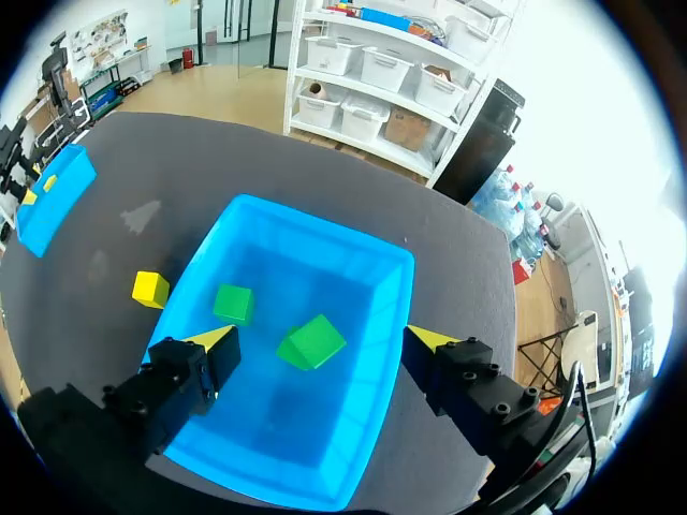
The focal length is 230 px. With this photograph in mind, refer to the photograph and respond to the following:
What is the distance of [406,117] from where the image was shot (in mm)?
1205

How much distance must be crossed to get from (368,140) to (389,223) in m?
1.24

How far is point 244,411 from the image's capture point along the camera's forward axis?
0.16 meters

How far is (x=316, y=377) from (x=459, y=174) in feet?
5.02

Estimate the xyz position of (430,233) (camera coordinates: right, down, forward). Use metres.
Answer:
(0.144, -0.025, 0.302)

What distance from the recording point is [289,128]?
4.704 ft

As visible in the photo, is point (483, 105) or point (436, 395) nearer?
point (436, 395)

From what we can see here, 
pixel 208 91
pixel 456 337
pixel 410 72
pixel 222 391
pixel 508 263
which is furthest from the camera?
pixel 208 91

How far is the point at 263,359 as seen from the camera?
0.19m

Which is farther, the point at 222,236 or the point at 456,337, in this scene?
the point at 456,337

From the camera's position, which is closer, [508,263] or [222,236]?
[222,236]

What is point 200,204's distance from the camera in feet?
0.86

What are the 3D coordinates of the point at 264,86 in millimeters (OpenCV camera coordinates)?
(-723, -1822, 1951)

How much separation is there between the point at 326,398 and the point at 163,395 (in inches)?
6.72

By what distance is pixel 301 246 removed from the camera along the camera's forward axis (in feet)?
0.71

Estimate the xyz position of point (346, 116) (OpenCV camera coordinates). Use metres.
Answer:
(0.100, -0.837, 1.233)

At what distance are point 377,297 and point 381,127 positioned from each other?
58.97 inches

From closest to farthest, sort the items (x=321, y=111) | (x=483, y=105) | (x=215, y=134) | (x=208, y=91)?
1. (x=215, y=134)
2. (x=483, y=105)
3. (x=321, y=111)
4. (x=208, y=91)

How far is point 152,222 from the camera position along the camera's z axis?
0.779ft

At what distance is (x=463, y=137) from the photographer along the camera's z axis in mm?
1025

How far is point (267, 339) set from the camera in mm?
197

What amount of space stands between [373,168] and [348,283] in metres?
0.21

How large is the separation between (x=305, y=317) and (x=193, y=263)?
0.378 feet
